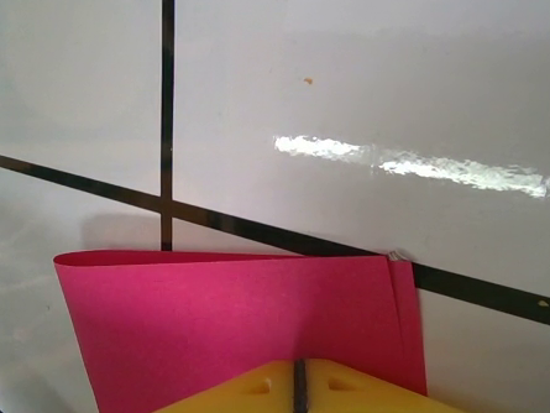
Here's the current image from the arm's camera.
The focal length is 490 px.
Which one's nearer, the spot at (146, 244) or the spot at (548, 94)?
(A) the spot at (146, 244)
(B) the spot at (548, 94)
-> (B) the spot at (548, 94)
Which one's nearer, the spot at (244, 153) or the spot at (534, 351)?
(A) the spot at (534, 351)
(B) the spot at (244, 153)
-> (A) the spot at (534, 351)
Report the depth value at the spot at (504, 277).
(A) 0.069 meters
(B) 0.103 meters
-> (A) 0.069 meters
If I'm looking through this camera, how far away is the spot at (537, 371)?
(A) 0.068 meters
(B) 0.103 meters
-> (A) 0.068 meters
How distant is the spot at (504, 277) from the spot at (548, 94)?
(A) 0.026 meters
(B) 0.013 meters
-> (A) 0.026 meters
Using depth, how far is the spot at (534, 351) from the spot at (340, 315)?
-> 0.031 meters
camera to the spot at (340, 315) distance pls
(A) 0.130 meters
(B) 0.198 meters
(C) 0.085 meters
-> (C) 0.085 meters
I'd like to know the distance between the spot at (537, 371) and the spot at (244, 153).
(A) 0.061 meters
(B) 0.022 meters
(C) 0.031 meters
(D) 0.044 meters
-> (A) 0.061 meters
